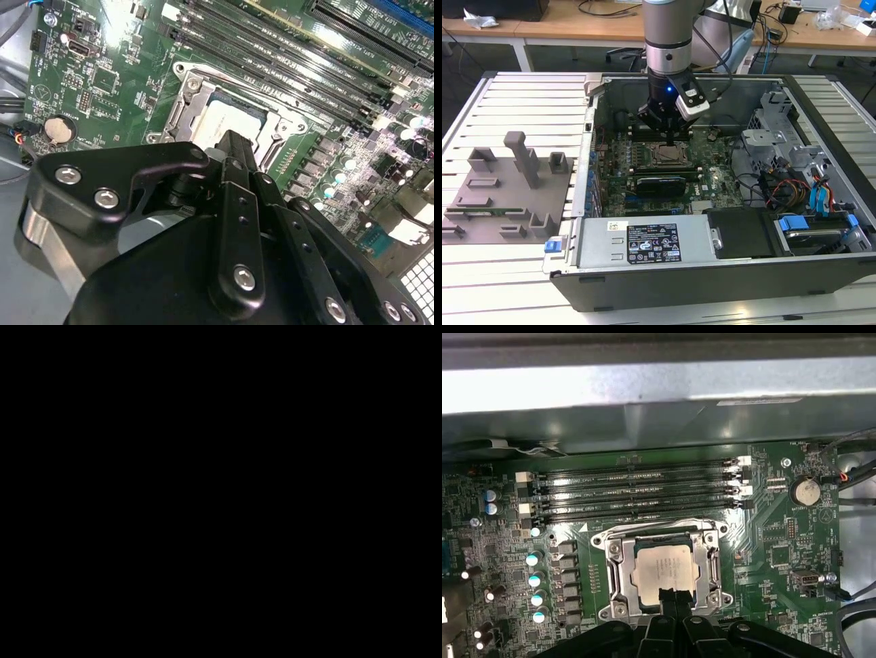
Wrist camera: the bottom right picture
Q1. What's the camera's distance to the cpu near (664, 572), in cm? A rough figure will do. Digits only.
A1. 20

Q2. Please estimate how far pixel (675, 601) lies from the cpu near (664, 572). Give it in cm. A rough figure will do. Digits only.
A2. 5

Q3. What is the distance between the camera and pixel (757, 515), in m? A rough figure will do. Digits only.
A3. 0.21

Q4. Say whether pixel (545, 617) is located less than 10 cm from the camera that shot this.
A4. No

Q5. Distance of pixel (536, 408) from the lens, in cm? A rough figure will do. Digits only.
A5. 5

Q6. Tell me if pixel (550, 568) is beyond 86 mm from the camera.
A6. Yes

